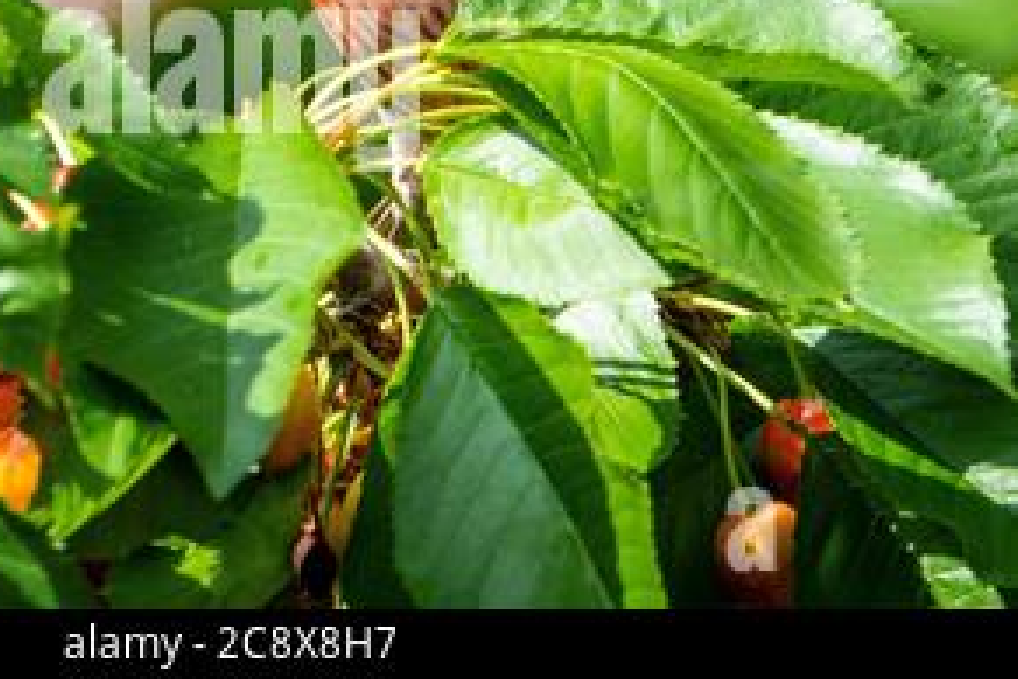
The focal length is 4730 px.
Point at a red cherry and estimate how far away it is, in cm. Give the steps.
Pixel: (792, 442)
Endpoints: (774, 488), (806, 400)
Size in pixels = √((806 - 774)² + (488 - 400)²) = 94 px
True size ≈ 1.3 cm
Depth = focal length × true size / size in pixels = 4730 × 1.3 / 94 = 65.4 cm
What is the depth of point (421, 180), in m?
0.633
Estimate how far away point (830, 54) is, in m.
0.617
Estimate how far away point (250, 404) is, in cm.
58.5
